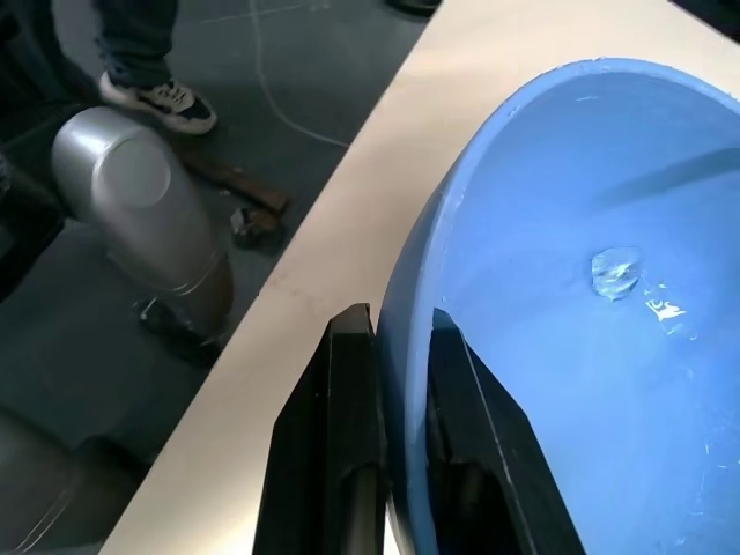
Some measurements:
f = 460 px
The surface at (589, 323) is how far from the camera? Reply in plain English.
About 5.6 inches from the camera.
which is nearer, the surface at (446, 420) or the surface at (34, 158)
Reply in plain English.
The closer one is the surface at (446, 420).
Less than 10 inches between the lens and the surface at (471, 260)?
Yes
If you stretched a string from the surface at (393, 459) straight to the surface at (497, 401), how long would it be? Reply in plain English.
roughly 0.7 inches
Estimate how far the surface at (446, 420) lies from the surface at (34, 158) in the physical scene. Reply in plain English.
About 16.4 inches.
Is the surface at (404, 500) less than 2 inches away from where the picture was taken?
No
